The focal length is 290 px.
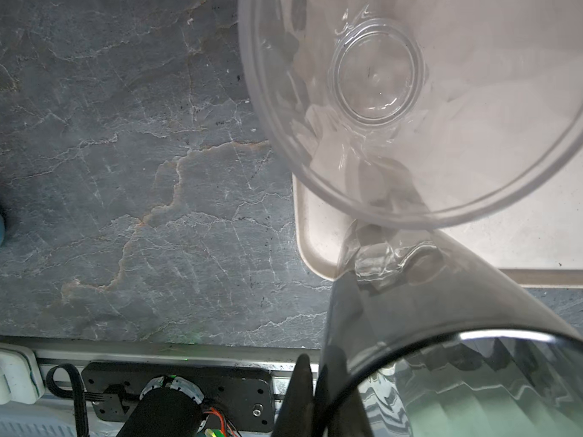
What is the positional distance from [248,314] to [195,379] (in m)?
0.09

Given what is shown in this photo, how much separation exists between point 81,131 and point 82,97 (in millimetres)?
25

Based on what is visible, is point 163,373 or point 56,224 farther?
point 163,373

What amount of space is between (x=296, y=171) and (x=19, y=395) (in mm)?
374

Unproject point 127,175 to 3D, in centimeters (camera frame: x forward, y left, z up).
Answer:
(24.7, 13.0, 3.3)

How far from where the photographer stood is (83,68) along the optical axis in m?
0.22

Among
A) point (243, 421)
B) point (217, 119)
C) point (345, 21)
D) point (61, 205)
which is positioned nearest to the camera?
point (345, 21)

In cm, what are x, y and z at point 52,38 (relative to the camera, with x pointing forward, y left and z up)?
(22.0, 16.7, 12.0)

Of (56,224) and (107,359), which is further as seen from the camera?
(107,359)

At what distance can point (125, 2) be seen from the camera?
0.663ft

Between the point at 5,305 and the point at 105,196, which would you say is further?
the point at 5,305

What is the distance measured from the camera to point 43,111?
0.24 metres

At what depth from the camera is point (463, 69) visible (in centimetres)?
17.1

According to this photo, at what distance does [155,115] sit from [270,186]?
9.8cm

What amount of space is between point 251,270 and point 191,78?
14.7cm

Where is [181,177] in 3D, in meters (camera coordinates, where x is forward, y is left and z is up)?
(0.238, 0.086, 0.031)

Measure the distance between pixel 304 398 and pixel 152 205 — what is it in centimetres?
21.9

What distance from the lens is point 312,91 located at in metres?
0.19

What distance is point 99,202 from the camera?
26.1 cm

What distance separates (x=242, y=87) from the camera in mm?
206

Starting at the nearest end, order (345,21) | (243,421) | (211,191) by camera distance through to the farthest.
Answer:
(345,21), (211,191), (243,421)

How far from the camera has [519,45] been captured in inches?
6.34

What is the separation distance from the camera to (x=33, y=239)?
11.31 inches
